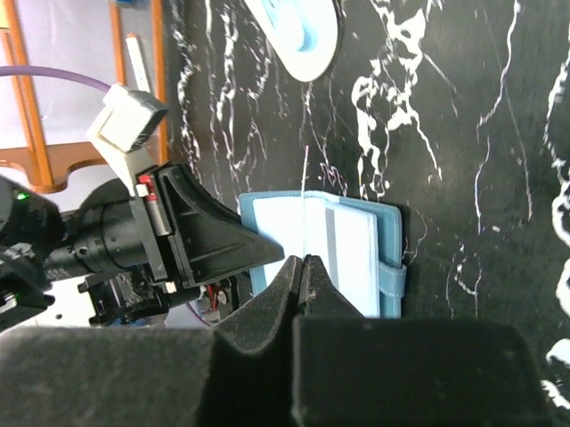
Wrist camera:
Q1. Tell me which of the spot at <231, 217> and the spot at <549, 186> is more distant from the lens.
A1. spot at <231, 217>

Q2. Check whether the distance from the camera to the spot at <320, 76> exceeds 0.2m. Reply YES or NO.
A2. YES.

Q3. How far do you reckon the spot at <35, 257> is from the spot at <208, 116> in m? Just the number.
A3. 0.242

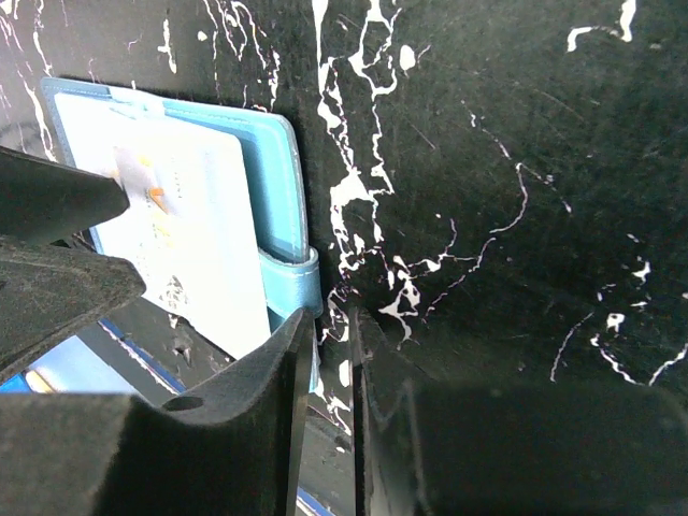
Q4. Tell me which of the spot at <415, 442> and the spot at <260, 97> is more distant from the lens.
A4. spot at <260, 97>

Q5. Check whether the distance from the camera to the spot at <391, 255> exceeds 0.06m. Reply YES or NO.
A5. YES.

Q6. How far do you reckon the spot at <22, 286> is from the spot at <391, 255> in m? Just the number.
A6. 0.099

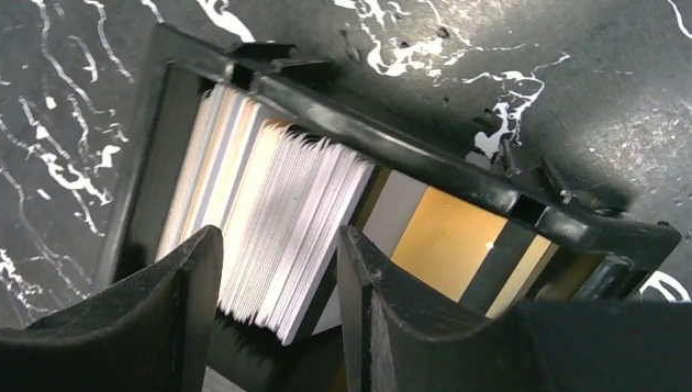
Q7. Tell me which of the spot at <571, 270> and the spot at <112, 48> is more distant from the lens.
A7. spot at <112, 48>

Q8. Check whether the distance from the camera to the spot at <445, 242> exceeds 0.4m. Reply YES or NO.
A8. NO.

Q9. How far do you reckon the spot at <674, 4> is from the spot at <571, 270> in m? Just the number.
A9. 0.102

